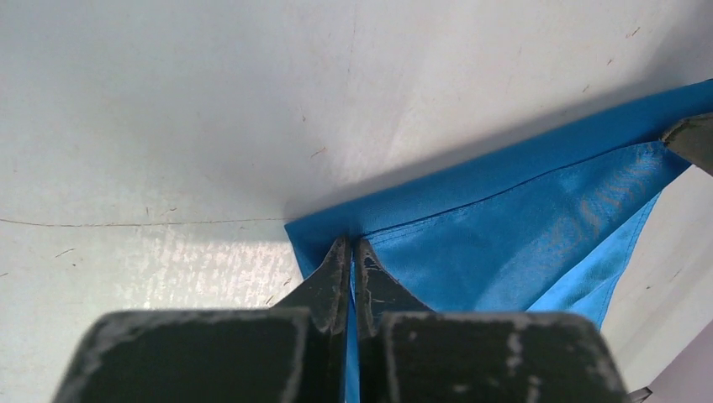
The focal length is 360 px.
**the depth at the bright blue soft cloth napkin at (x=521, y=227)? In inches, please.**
7.4

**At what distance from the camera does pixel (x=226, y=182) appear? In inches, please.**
4.6

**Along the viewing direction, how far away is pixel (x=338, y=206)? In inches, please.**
5.6

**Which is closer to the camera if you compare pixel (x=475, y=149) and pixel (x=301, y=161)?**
pixel (x=301, y=161)

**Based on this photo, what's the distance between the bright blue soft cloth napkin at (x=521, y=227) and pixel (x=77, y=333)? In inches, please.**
7.7

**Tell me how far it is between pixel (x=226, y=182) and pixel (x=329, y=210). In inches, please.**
1.6

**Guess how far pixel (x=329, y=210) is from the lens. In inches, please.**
5.5

